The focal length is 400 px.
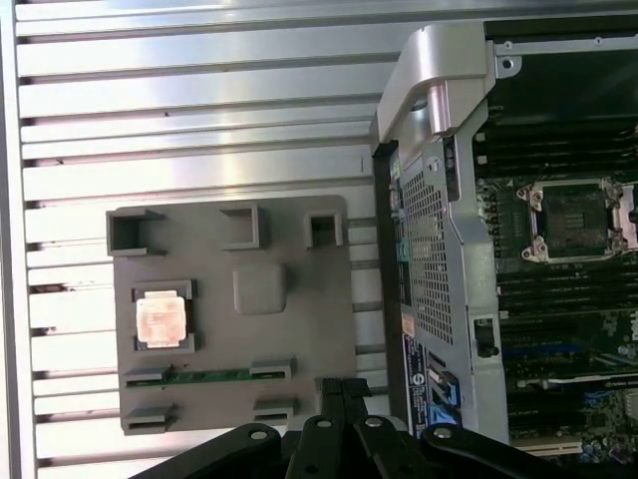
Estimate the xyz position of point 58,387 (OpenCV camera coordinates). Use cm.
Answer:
(-24.2, 13.3, 36.4)

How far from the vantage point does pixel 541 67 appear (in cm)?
23.2

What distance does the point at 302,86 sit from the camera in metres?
0.378

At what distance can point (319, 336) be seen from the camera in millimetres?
365

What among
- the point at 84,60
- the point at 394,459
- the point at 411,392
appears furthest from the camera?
the point at 84,60

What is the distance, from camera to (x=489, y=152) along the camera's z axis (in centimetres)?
35.8

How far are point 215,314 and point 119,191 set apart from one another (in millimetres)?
149

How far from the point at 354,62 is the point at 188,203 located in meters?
0.208

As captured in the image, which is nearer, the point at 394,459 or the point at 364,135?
the point at 394,459

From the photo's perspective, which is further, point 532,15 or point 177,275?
point 532,15

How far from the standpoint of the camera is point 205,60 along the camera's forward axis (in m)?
0.378

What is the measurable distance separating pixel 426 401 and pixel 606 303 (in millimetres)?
188

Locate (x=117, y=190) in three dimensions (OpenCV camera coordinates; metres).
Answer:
(-0.189, -0.052, 0.371)

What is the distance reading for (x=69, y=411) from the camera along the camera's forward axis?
14.30 inches

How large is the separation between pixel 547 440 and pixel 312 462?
1.155ft

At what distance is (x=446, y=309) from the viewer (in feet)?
0.779

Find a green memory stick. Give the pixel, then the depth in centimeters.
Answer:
[204, 374], 35.5 centimeters

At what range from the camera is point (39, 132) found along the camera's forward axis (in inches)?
14.63
